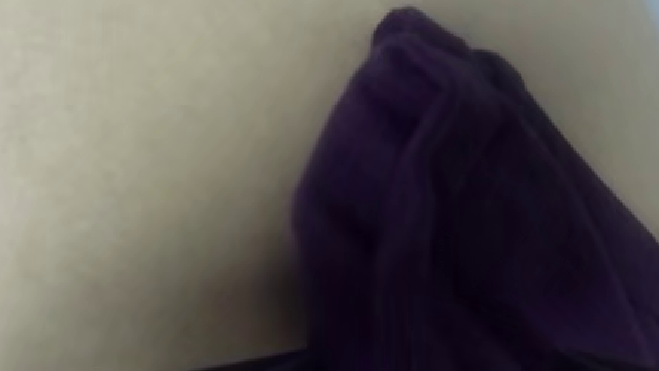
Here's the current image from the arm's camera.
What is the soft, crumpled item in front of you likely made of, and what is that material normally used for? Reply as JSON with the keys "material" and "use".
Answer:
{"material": "fabric", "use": "making clothes and other textiles"}
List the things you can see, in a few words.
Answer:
Dark purple cloth, plain beige surface
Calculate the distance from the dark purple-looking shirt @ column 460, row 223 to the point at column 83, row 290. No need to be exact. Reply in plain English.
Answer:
Looks like 0.09m.
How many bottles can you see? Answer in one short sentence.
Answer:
I can see no bottles.
